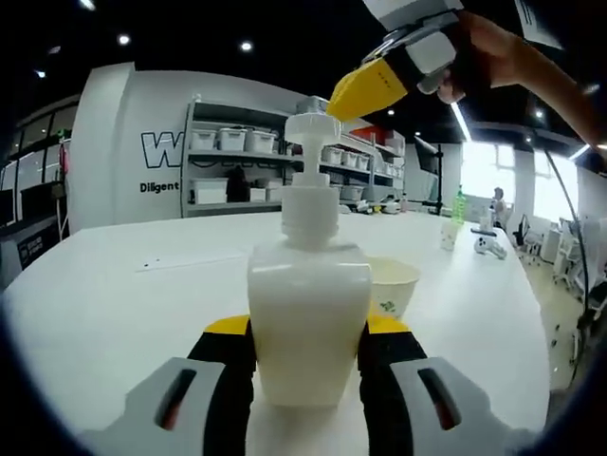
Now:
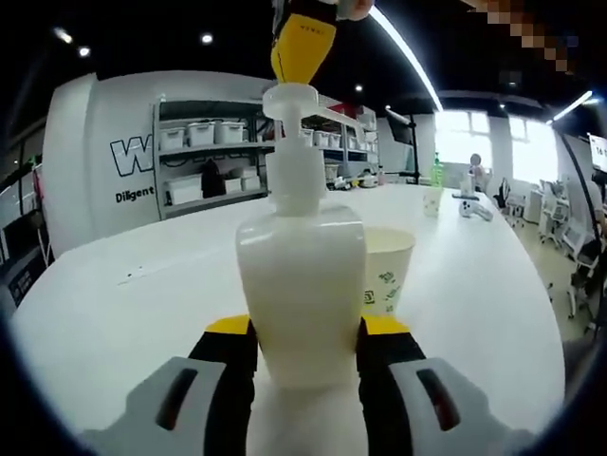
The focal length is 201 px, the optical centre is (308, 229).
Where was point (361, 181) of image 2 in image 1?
[384, 207]
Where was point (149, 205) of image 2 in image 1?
[172, 200]
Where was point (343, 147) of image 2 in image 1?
[370, 170]
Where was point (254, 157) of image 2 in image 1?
[282, 169]
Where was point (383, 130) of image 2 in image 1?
[411, 157]
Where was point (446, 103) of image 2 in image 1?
[475, 134]
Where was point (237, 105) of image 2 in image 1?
[271, 116]
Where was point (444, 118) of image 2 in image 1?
[471, 149]
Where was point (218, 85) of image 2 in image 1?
[254, 93]
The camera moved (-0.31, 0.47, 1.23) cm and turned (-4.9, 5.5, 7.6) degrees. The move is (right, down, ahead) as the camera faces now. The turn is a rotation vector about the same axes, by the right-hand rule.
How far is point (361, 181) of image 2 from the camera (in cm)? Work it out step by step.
In image 1: (384, 207)
Lens distortion: small
With the camera's turn undone = (384, 207) rotated by (4.9, -5.5, -7.6) degrees = (359, 182)
Shift in x = 359 − 361 = -2 px, too small to triangulate
Depth by eye ≈ 139.7 cm
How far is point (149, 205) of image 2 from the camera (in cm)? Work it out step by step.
In image 1: (172, 200)
Lens distortion: too large to triangulate
Depth by eye ≈ 206.3 cm
